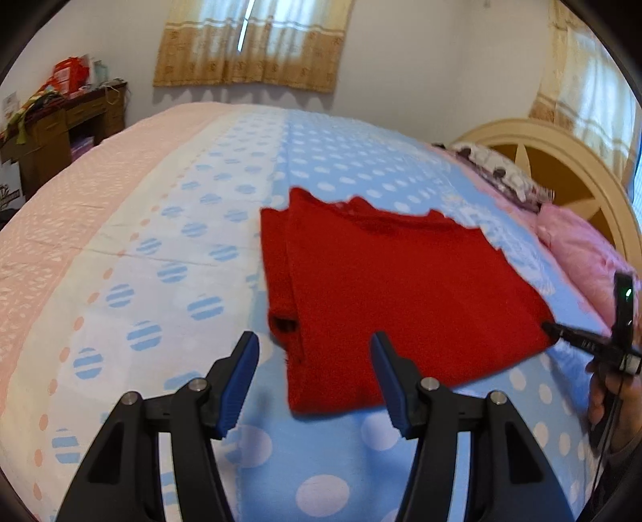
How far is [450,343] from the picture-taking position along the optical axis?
18.8 centimetres

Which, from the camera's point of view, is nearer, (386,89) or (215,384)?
(215,384)

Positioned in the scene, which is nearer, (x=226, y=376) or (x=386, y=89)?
(x=226, y=376)

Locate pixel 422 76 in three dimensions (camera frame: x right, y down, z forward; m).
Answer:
(0.961, -1.758, 1.485)

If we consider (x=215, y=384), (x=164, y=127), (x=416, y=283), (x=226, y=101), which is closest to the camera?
(x=215, y=384)

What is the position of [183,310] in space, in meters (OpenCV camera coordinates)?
(-0.109, 0.030, 0.183)

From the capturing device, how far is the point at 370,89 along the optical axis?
5.316 ft

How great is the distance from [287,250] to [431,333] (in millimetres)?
148

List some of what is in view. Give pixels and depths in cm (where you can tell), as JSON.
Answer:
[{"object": "cream headboard", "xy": [562, 161]}, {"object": "cluttered wooden desk", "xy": [60, 121]}, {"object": "red knitted sweater", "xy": [401, 289], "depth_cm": 22.4}]

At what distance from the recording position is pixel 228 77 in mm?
1371

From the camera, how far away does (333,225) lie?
282mm

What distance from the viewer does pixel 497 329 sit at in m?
0.211

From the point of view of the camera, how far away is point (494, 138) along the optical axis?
1119 millimetres

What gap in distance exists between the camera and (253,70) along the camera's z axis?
1364 mm

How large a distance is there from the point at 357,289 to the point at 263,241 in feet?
0.365

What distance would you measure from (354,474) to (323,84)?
218.0cm

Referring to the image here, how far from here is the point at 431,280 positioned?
0.819 ft

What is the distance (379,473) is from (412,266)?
0.215 meters
